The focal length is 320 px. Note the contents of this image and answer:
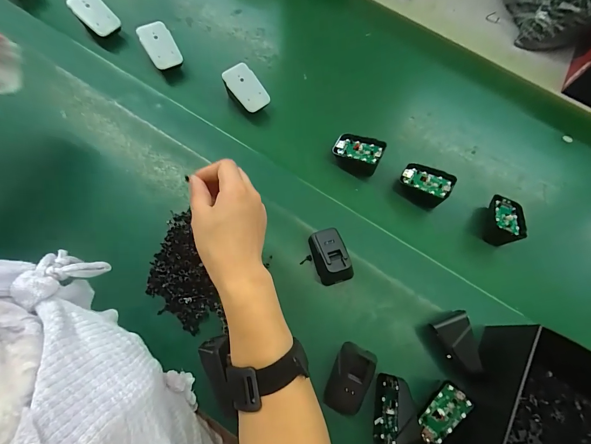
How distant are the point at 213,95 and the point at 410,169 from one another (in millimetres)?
319

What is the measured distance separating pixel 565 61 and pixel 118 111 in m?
0.73

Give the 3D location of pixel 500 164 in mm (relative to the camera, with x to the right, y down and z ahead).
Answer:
(320, -89, 484)

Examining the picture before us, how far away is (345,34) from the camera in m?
0.55

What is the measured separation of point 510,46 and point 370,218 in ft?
1.42

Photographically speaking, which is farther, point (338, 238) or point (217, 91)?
point (217, 91)

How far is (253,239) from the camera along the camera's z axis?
28.5 centimetres

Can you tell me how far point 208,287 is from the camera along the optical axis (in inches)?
14.90

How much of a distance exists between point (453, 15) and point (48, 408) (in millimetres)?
750

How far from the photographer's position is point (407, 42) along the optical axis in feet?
1.78

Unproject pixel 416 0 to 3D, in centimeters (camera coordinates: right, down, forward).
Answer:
(22.1, -40.3, 57.3)

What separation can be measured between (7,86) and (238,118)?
27.7 centimetres

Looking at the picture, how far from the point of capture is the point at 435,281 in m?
0.44

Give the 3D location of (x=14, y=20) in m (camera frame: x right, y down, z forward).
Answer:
(-0.441, -0.316, 0.508)

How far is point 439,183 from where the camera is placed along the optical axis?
1.393ft

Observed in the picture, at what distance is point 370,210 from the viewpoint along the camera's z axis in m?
0.45

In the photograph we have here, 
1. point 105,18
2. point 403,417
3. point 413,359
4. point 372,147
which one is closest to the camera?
point 403,417

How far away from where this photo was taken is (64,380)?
184mm

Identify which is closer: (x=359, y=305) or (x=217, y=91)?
(x=359, y=305)

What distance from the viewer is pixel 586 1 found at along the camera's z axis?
46.3cm

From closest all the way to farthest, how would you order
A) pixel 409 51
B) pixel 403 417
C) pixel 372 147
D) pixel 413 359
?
pixel 403 417 → pixel 413 359 → pixel 372 147 → pixel 409 51

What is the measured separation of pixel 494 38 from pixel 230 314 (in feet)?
2.15
